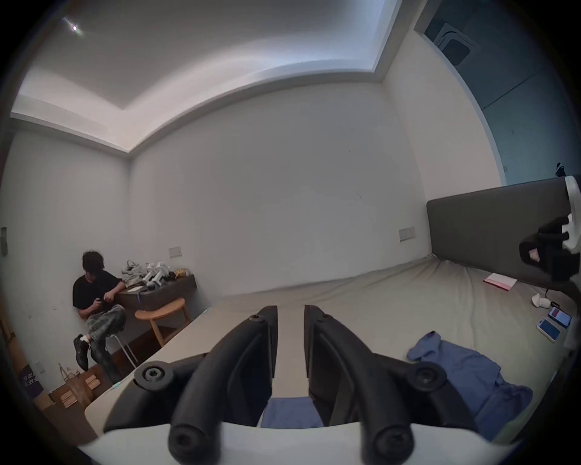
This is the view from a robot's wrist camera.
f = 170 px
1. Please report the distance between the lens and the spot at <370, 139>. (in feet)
4.2 ft
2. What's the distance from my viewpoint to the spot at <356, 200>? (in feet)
4.3 ft
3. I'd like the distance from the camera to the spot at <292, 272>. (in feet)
4.6 ft
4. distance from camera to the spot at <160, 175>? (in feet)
4.9 ft
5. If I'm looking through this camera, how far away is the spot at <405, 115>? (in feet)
3.7 ft
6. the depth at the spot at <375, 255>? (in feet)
4.4 ft
